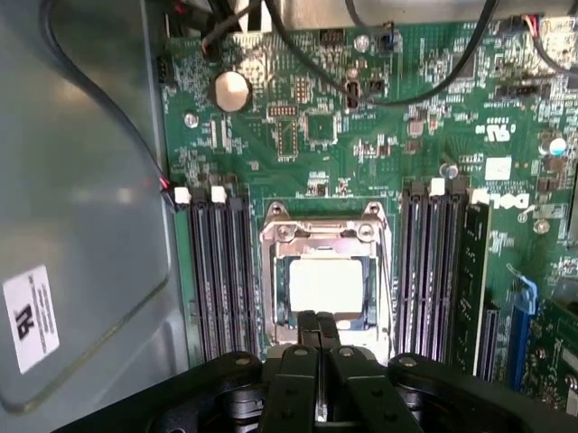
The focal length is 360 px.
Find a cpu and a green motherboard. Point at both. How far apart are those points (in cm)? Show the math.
Cpu: at (327, 284), depth ≈ 20.7 cm
Green motherboard: at (298, 136), depth ≈ 19.8 cm
Offset in the image plane ≈ 8.6 cm
Depth offset = 20.7 − 19.8 = 0.9 cm
Total distance = √(offset in the image plane² + depth offset²) = √(8.6² + 0.9²) = 8.6 cm
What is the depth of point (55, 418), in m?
0.121
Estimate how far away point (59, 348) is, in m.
0.123
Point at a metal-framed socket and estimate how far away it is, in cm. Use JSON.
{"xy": [277, 235], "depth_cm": 20.5}
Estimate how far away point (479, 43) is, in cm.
16.4
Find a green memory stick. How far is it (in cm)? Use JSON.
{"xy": [471, 270], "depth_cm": 18.5}
